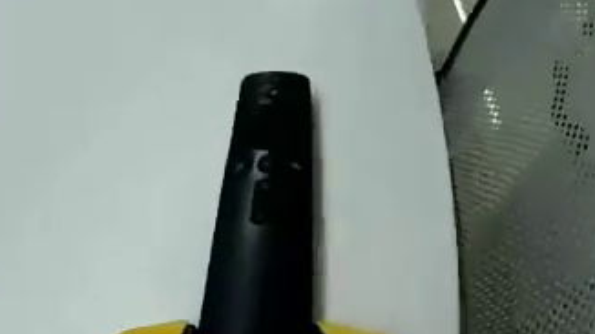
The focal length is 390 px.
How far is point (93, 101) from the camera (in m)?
0.215
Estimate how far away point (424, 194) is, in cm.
16.4
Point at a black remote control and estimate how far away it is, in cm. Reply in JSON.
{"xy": [252, 333], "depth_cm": 10.3}
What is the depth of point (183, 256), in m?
0.146
